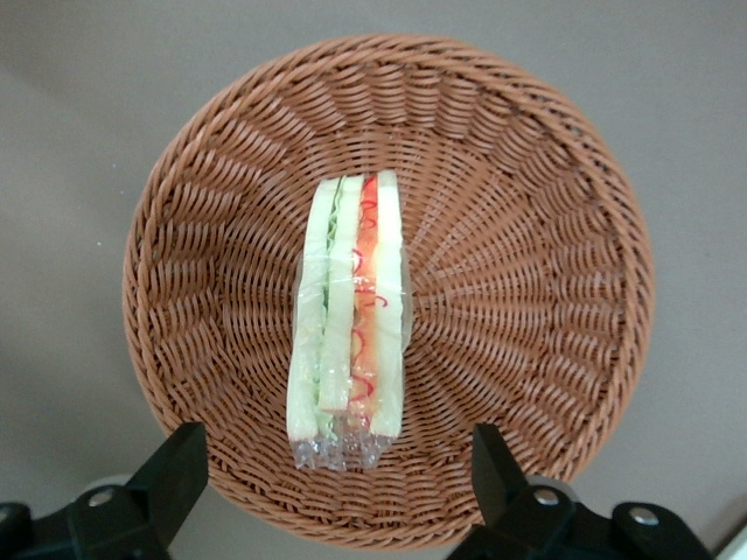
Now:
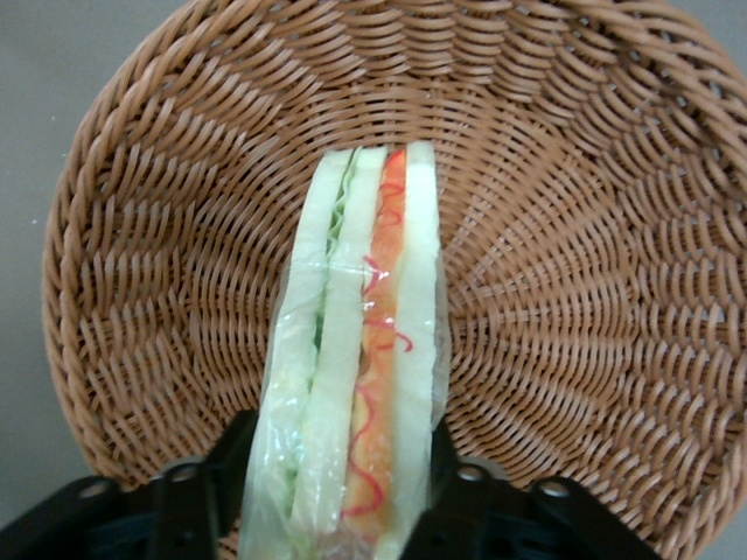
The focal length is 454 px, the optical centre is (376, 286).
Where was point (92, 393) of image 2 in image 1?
[158, 364]
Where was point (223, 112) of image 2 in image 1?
[246, 156]
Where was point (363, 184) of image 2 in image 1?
[348, 202]
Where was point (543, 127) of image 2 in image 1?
[473, 155]
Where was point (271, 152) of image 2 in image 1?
[280, 182]
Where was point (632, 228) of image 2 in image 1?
[542, 223]
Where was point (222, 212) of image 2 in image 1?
[245, 228]
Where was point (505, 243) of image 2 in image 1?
[452, 238]
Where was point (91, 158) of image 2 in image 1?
[160, 193]
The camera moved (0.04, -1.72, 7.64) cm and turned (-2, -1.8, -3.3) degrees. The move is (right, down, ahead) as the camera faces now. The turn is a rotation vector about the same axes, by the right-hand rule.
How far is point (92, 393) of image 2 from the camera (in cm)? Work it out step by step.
Match in image 1: (158, 364)
Lens distortion: small
Without the rotation = (158, 364) rotated by (2, 1.8, 3.3) degrees = (173, 335)
Shift in x = 173 - 92 = 81 px
Pixels from centre = 173 - 376 = -203 px
Depth = (focal length * move right - pixels from centre * move ahead) / shift = (454 * 0.04 - (-203) * 7.64) / 81 = (18.16 - (-1550.92)) / 81 = 1569.08 / 81 = 19.4 cm
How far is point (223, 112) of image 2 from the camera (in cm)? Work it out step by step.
Match in image 1: (246, 156)
Lens distortion: small
Without the rotation = (246, 156) rotated by (2, 1.8, 3.3) degrees = (268, 133)
Shift in x = 268 - 223 = 45 px
Pixels from centre = 268 - 376 = -108 px
Depth = (focal length * move right - pixels from centre * move ahead) / shift = (454 * 0.04 - (-108) * 7.64) / 45 = (18.16 - (-825.12)) / 45 = 843.28 / 45 = 18.7 cm
